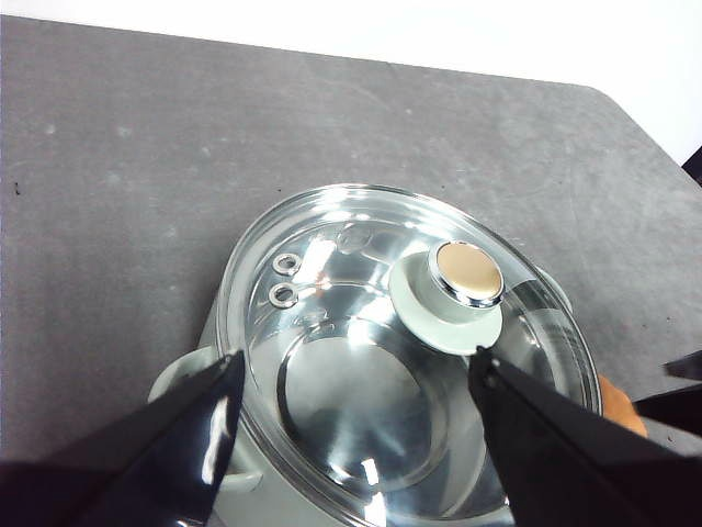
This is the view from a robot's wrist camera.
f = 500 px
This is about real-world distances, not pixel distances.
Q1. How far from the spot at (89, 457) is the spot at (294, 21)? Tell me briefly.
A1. The distance is about 730 mm.

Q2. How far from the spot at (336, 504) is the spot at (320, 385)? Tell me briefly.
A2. The distance is about 170 mm.

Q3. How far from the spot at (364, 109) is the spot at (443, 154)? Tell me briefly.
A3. The distance is about 126 mm.

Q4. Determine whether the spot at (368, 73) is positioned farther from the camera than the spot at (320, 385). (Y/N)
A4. Y

